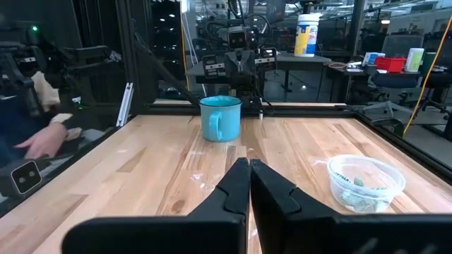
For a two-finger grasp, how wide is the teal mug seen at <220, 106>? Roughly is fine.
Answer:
The teal mug seen at <220, 106>: about 9 centimetres.
